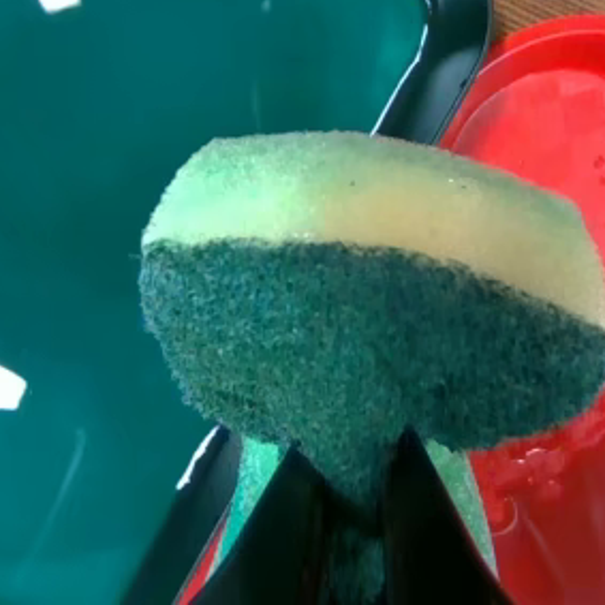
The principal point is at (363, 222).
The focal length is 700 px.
- Identify the green sponge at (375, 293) and give its position relative to the camera as x, y, z in cm, using the axes x right, y down, z forward.
= (0.1, 0.8, 7.7)
